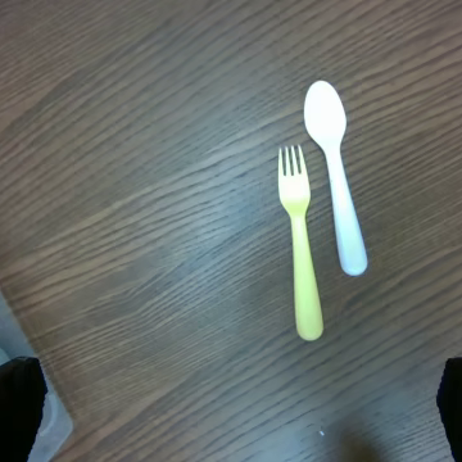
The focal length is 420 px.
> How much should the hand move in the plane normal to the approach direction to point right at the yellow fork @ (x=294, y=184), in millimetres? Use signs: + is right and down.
48, 39
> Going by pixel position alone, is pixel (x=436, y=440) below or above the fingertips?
below
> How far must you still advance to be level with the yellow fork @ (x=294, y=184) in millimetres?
259
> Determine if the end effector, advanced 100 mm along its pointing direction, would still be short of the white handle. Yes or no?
yes
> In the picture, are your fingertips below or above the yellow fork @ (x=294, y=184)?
below
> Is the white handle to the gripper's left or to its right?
right
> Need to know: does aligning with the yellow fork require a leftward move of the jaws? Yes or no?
no
